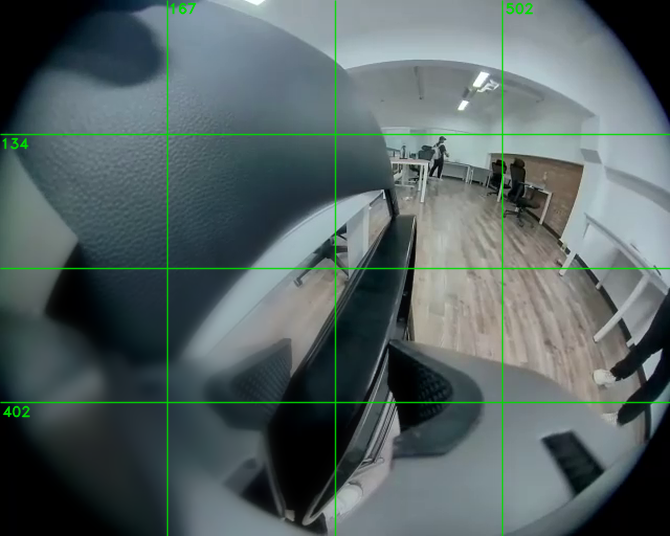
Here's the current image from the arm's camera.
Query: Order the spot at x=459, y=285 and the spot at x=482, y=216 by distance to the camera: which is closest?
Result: spot at x=459, y=285
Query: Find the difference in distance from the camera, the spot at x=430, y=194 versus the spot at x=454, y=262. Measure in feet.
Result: 6.3
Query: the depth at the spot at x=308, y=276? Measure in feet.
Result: 4.2
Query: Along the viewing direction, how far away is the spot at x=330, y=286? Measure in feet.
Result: 3.9
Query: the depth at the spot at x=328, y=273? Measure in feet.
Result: 4.3
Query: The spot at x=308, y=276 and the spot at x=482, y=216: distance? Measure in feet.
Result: 9.8
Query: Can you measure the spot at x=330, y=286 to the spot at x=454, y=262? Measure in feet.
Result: 3.8
